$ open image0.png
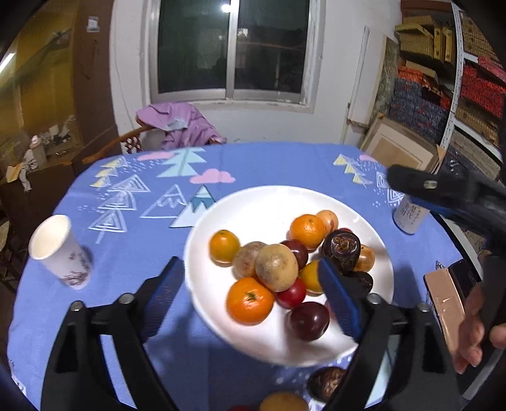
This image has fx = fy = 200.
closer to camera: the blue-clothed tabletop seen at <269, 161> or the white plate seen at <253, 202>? the white plate
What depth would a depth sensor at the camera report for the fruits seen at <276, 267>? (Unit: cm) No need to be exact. roughly 16 cm
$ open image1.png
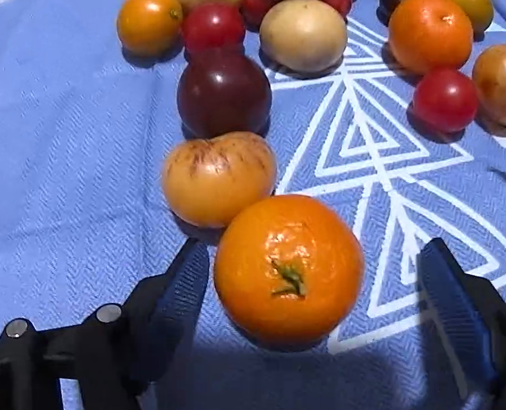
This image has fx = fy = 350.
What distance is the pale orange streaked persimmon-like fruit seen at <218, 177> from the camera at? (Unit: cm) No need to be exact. roughly 11 cm
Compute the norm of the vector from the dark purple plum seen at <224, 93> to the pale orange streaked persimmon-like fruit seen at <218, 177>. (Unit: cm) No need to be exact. roughly 4 cm
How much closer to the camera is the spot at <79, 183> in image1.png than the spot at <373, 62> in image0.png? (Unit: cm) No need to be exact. 76 cm
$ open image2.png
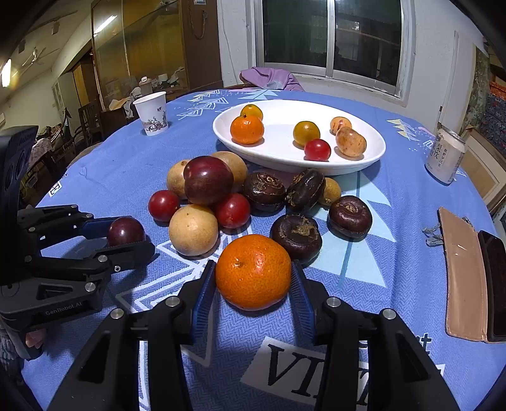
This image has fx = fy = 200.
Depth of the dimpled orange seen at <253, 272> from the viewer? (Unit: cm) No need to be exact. roughly 10 cm
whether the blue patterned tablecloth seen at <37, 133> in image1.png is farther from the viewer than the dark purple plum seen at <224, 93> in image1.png yes
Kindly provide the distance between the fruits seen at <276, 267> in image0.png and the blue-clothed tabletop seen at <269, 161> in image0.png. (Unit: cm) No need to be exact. roughly 33 cm
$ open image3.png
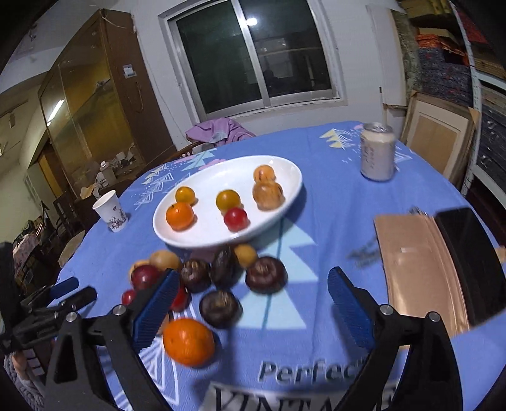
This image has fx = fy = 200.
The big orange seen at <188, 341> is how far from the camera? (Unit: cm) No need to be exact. roughly 13 cm
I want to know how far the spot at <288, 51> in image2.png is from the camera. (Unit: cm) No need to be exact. roughly 106 cm
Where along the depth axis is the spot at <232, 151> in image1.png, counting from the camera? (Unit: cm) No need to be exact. roughly 11 cm
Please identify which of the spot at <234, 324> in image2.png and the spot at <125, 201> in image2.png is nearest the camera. the spot at <234, 324> in image2.png
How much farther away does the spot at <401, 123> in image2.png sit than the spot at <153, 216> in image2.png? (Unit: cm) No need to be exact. roughly 21 cm
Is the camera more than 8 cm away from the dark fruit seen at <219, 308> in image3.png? yes
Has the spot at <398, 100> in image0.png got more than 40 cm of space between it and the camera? yes
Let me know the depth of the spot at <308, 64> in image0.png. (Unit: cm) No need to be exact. roughly 106 cm
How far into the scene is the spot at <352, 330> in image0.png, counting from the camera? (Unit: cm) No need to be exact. roughly 6 cm
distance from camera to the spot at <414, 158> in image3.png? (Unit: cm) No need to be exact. roughly 29 cm
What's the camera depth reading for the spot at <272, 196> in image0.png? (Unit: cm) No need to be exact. roughly 30 cm
